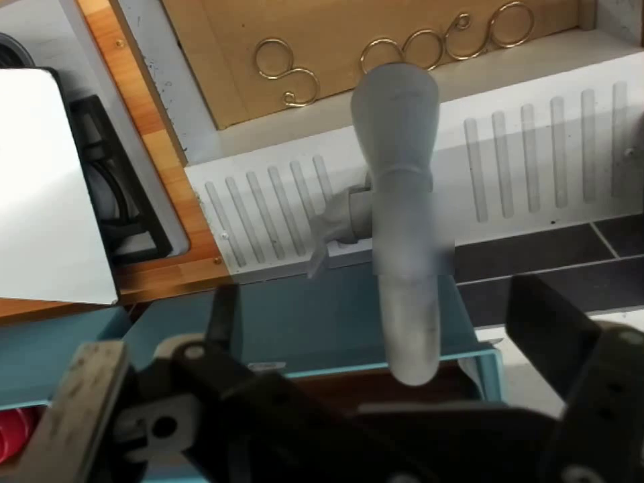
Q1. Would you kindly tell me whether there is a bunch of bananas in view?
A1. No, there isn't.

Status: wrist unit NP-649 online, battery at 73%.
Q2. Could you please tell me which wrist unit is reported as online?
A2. Unit NP-649

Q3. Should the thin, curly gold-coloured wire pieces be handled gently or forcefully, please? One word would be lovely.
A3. Gently

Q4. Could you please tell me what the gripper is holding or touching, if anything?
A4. The gripper doesn't appear to be holding or touching anything.

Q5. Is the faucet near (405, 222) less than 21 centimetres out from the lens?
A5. Yes.

